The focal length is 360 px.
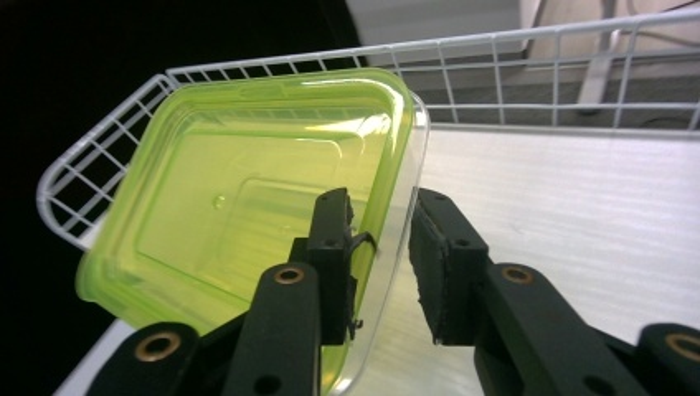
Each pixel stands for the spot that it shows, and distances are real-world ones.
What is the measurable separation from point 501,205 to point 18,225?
1.047m

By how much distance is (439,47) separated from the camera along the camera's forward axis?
179 millimetres

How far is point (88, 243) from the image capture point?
276 millimetres

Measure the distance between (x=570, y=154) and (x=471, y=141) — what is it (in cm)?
4.8

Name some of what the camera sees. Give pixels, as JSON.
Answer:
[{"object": "yellow-green container", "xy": [246, 205]}]

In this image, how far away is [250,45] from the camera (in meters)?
1.321

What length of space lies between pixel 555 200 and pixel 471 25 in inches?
64.81

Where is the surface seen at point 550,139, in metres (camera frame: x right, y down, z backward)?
(0.099, -0.029, -0.176)

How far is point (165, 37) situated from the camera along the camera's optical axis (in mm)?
1088

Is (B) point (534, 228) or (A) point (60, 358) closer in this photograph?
(B) point (534, 228)

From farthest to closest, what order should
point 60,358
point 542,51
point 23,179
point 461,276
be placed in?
point 542,51
point 23,179
point 60,358
point 461,276

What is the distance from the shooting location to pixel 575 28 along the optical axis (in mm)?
143

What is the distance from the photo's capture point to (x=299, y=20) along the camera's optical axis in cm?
132.0

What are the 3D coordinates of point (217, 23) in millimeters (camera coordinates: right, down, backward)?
(-447, -587, -1206)

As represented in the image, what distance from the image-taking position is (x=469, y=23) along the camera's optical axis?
154.6 centimetres

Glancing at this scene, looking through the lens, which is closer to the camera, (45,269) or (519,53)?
(45,269)

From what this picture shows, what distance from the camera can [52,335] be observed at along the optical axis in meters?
0.743

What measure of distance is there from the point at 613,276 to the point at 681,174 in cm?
5.4
